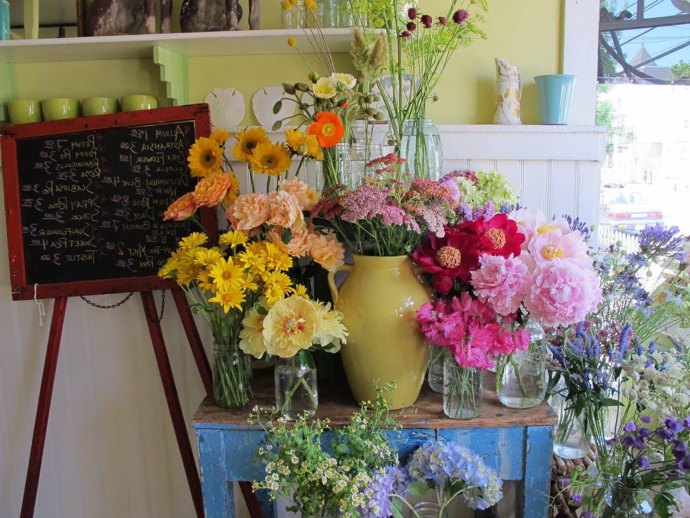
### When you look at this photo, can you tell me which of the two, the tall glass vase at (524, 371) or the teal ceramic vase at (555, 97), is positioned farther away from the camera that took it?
The teal ceramic vase

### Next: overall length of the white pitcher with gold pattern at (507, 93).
Approximately 17 centimetres

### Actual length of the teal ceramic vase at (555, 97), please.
Approximately 13 centimetres

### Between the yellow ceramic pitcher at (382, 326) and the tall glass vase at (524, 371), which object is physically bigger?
The yellow ceramic pitcher

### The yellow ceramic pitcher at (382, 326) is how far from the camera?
Approximately 166 centimetres

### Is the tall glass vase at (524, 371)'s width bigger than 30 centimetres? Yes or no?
No

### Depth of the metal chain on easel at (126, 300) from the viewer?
Approximately 223 centimetres

